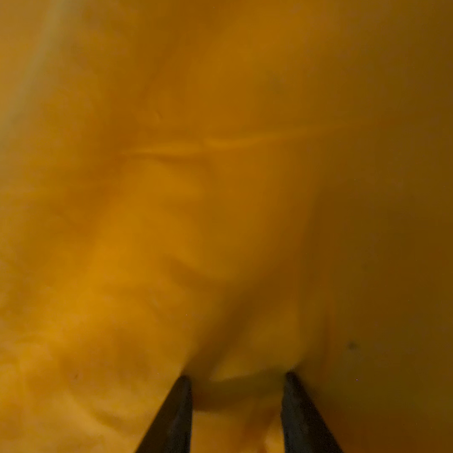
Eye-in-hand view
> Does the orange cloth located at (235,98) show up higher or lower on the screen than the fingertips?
Higher.
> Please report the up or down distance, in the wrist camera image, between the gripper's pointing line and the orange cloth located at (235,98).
8.0cm up.
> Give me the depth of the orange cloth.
Approx. 8.5cm.
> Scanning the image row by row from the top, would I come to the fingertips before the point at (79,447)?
Yes.
